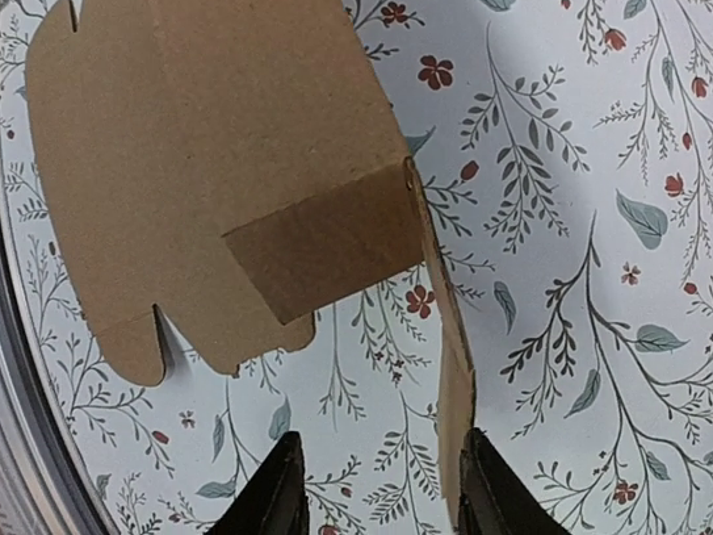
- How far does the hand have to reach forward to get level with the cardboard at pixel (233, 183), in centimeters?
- About 3.3 centimeters.
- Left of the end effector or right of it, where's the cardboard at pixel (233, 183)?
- Going by the photo, left.
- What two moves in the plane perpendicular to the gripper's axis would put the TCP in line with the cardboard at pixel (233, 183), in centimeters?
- It's 3.4 centimeters left and 5.2 centimeters up.
